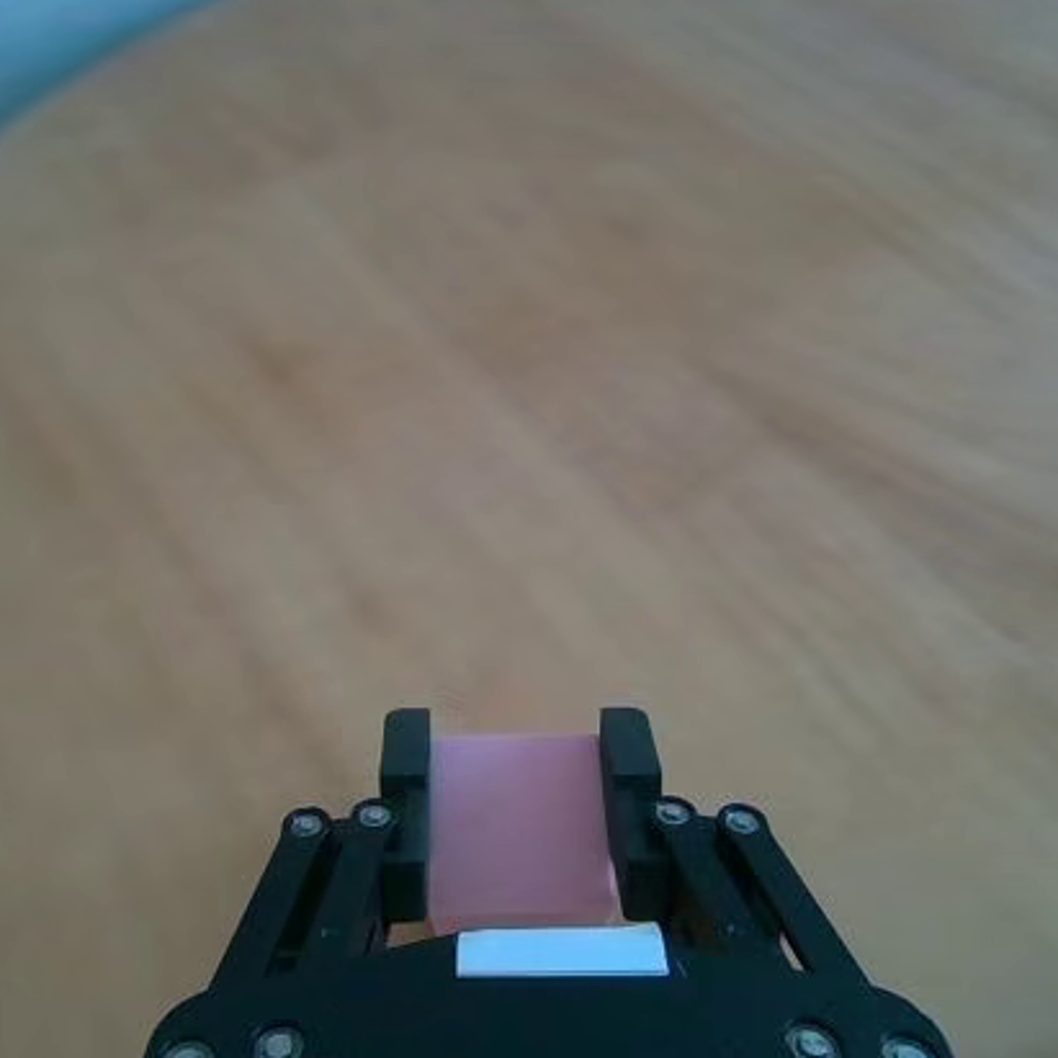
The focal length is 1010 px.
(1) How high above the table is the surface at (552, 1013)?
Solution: 9.4 centimetres
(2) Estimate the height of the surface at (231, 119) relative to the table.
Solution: 0.0 centimetres
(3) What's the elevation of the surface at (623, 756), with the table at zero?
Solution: 4.6 centimetres
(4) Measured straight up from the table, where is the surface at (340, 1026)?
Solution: 9.5 centimetres
